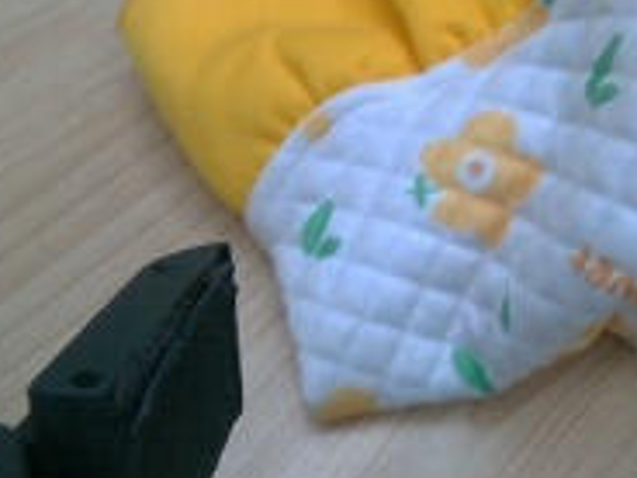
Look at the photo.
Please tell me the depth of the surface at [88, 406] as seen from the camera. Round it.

0.07 m

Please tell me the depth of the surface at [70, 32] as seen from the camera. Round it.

0.25 m

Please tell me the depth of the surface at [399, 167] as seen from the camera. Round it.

0.18 m

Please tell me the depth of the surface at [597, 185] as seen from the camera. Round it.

0.15 m

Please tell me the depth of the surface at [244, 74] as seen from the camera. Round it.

0.20 m

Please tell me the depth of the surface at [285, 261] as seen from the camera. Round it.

0.19 m

